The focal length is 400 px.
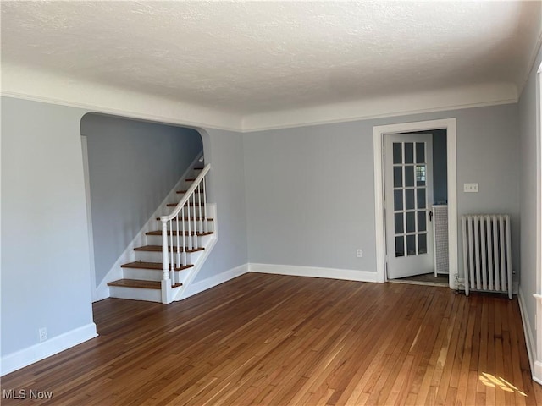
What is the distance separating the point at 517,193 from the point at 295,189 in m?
2.72

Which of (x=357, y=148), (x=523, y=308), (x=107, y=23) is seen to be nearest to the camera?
(x=107, y=23)

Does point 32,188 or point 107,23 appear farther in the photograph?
point 32,188

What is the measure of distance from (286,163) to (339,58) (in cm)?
264

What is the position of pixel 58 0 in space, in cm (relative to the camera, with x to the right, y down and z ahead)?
(-110, -105, 208)

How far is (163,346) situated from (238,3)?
9.08 feet

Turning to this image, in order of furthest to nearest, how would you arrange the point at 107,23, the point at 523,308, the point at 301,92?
the point at 301,92
the point at 523,308
the point at 107,23

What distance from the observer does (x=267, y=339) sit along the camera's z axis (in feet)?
11.6

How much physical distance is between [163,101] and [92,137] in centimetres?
110

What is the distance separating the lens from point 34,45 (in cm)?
269

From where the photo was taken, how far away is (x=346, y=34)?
8.86ft

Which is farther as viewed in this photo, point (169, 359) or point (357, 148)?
point (357, 148)

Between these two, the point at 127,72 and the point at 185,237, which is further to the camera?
the point at 185,237

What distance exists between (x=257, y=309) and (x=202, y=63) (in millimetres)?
2574

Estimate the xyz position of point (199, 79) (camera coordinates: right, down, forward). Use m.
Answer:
(-0.67, -1.15, 3.75)

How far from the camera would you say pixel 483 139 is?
4.63 metres

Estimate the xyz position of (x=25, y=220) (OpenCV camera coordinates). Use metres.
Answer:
(-1.97, 0.14, 3.23)

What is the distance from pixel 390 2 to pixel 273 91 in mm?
2240

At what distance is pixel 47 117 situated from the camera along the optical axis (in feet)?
11.1

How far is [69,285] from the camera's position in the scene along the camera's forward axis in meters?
3.58

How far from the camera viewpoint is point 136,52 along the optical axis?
2928 millimetres

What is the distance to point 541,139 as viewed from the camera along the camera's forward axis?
8.54ft

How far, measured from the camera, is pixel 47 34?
2516 millimetres
